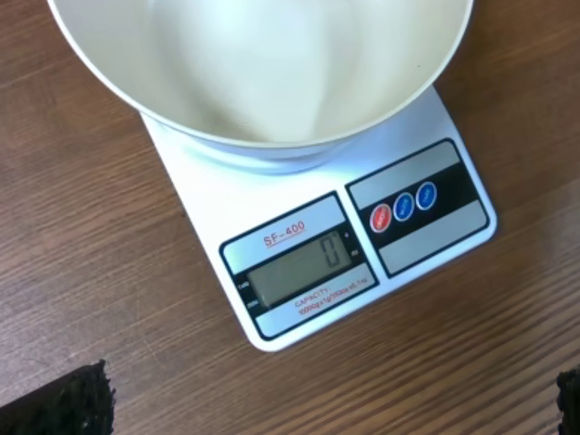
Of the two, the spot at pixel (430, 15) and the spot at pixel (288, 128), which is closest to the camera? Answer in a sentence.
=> The spot at pixel (430, 15) is in front.
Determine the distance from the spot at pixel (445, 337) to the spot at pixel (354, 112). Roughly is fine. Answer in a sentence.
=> I get 136 mm.
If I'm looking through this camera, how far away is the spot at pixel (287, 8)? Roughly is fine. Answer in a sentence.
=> The camera is 257 mm from the spot at pixel (287, 8).
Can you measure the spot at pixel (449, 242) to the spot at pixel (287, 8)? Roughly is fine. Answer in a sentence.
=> My estimate is 152 mm.
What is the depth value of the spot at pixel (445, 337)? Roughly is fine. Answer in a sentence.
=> It's roughly 267 mm from the lens.
